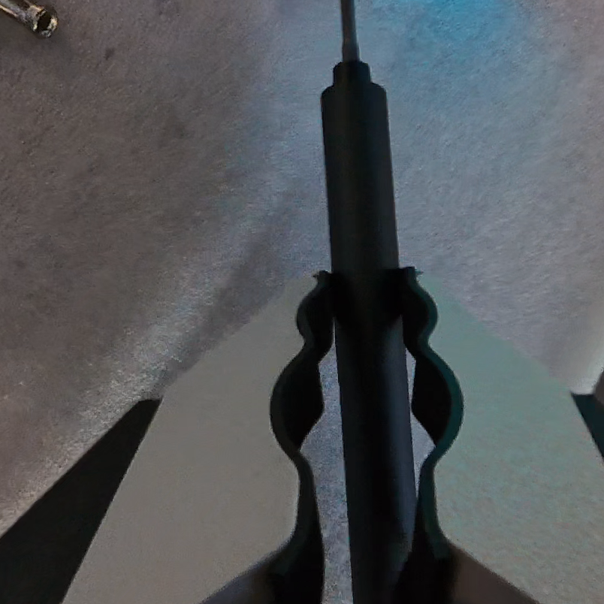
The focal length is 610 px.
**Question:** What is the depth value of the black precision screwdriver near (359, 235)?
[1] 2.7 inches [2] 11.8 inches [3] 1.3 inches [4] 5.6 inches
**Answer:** [4] 5.6 inches

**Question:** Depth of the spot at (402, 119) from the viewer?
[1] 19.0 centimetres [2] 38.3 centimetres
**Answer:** [1] 19.0 centimetres

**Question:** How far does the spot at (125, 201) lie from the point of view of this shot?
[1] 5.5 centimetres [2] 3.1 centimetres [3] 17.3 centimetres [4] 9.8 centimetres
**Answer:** [3] 17.3 centimetres

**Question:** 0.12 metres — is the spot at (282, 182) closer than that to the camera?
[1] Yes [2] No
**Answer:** [2] No

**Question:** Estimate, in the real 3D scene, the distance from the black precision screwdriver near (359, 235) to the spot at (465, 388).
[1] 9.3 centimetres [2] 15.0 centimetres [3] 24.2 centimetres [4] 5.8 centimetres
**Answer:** [4] 5.8 centimetres

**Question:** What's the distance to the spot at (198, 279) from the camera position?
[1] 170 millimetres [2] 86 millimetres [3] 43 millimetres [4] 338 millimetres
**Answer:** [1] 170 millimetres

